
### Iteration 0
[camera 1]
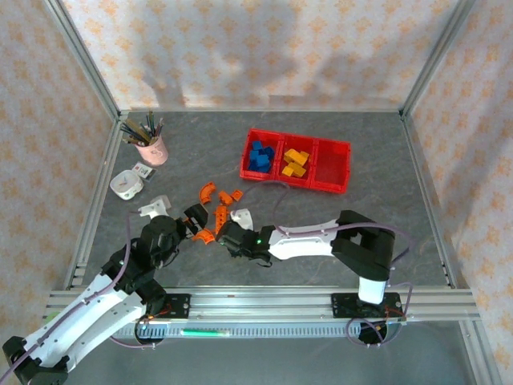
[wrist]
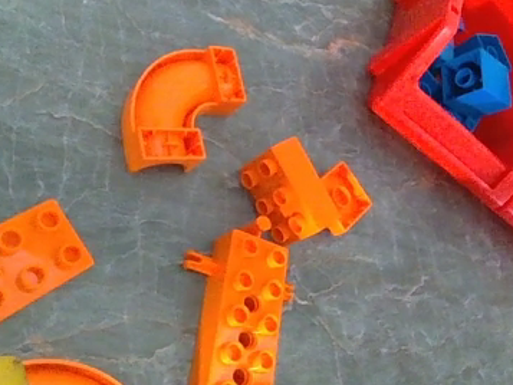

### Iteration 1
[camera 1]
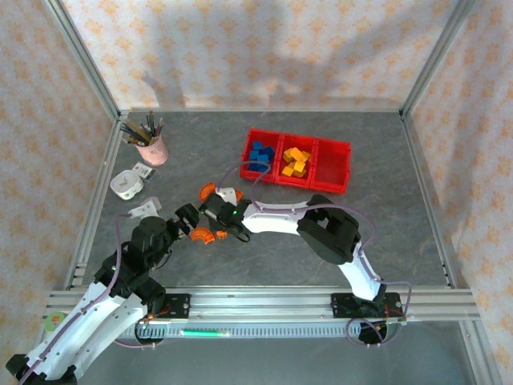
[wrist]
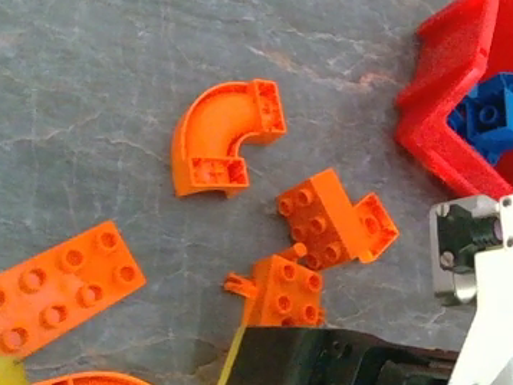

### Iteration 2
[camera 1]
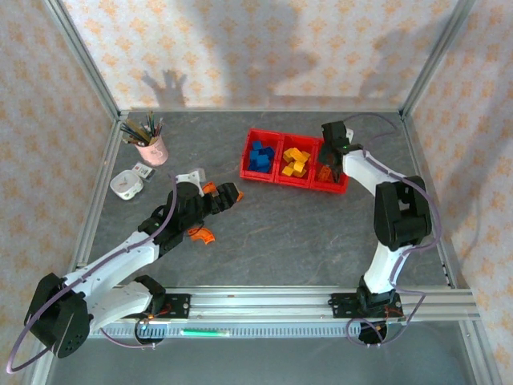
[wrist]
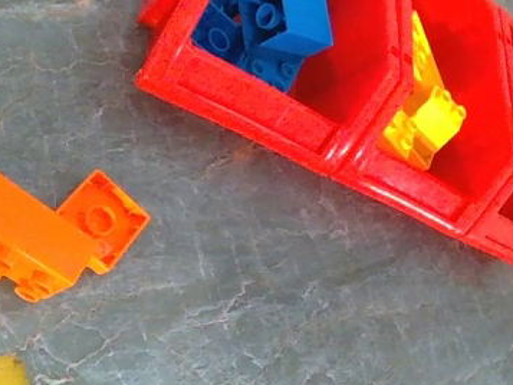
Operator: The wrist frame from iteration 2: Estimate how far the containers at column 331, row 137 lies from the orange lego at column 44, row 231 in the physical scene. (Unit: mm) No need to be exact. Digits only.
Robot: 156
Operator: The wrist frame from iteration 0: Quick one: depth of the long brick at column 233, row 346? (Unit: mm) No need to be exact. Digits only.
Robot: 243
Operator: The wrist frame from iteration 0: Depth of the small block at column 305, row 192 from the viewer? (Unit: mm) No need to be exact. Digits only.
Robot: 280
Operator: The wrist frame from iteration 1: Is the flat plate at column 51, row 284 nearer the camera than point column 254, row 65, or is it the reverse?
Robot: flat plate at column 51, row 284
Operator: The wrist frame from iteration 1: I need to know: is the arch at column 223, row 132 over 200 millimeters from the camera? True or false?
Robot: true
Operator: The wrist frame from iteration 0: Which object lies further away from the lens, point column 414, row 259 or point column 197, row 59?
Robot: point column 414, row 259
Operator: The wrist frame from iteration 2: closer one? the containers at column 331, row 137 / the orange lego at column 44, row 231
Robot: orange lego
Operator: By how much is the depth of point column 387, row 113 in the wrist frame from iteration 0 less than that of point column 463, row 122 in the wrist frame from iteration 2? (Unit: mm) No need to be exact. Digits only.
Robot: 53
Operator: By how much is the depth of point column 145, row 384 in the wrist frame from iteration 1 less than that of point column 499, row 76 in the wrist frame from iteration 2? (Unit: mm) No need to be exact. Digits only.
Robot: 154
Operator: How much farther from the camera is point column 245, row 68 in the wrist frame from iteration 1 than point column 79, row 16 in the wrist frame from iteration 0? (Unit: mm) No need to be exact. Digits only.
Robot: 58
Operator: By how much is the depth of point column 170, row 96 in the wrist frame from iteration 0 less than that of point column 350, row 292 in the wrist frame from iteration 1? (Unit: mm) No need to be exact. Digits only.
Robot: 45
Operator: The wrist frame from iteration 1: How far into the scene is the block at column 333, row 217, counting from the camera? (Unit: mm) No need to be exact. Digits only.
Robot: 292
